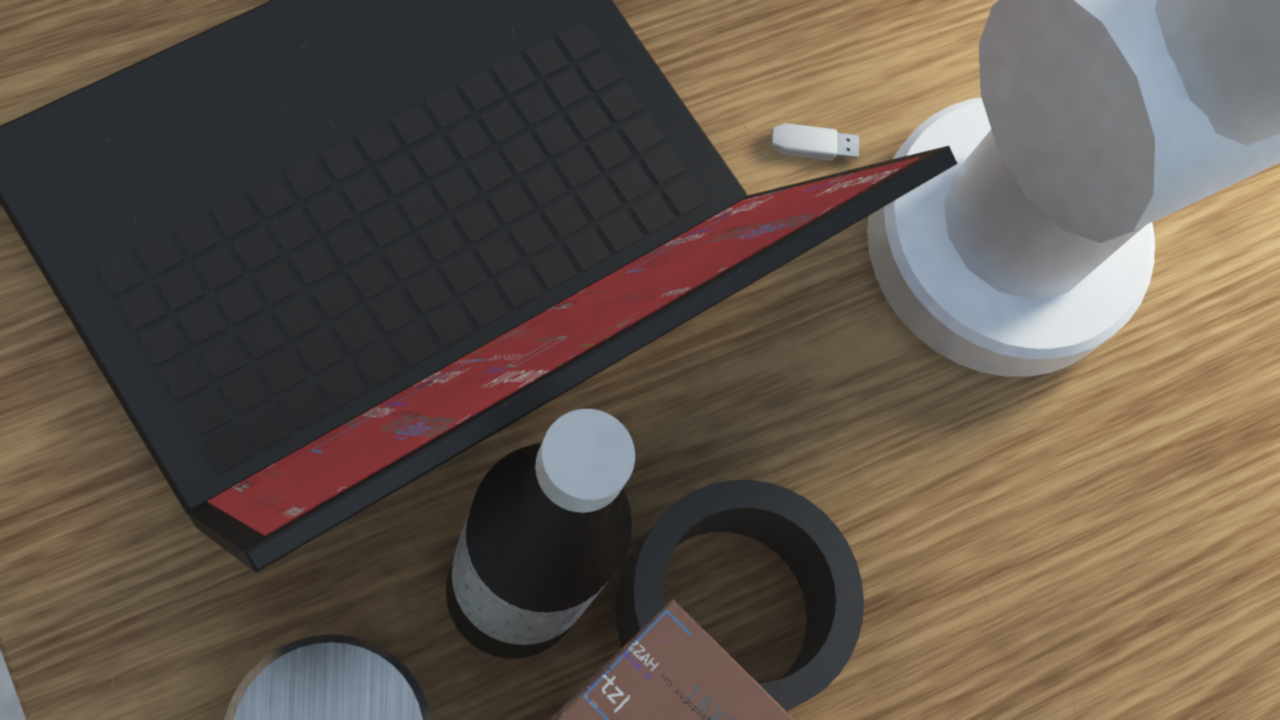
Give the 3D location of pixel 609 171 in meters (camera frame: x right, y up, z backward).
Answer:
(-0.015, 0.091, -0.812)

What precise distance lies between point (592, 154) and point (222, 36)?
18.4 cm

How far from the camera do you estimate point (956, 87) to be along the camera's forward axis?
0.876 meters

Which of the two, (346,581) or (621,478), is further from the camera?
(346,581)

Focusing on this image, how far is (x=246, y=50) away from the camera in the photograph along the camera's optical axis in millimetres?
799

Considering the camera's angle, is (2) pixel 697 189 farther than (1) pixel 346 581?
Yes

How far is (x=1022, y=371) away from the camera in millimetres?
817

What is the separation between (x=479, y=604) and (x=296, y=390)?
149 mm

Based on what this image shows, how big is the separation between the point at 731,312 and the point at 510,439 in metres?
0.126

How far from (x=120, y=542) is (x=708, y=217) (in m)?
0.309

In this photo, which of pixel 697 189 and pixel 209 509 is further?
pixel 697 189

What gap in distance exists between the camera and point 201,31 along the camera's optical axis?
811mm

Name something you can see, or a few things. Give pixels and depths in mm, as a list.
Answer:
- laptop [385,238]: 780 mm

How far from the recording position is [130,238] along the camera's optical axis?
760 mm

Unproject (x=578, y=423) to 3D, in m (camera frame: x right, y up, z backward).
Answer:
(-0.020, -0.020, -0.538)

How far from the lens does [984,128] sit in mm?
830

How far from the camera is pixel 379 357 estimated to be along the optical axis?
2.497 ft

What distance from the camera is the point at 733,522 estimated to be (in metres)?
0.759
